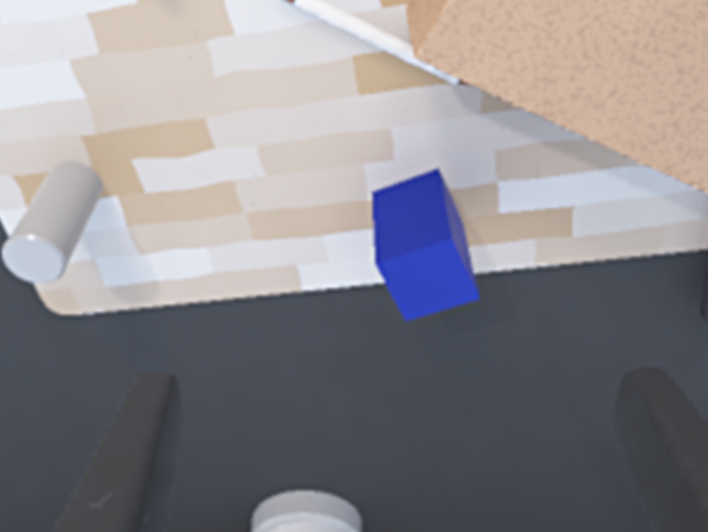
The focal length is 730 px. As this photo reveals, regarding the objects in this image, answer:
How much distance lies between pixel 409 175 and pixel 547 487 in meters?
0.315

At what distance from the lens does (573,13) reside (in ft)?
0.923

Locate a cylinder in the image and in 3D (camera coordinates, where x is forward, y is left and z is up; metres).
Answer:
[54, 223], at (0.350, 0.147, 0.021)

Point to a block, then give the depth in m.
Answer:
[421,245], 0.354 m

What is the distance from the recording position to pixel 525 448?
1.833ft

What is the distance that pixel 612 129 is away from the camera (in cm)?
31.6

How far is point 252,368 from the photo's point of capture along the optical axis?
502mm

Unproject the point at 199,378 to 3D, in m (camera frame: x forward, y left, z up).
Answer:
(0.509, 0.107, -0.077)

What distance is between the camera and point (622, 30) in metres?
0.286

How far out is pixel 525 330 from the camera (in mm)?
479

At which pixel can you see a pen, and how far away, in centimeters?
(356, 27), 33.5 centimeters

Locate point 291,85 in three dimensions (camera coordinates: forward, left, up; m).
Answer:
(0.362, 0.032, 0.092)

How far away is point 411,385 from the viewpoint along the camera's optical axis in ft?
1.685

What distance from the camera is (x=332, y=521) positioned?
0.584 meters
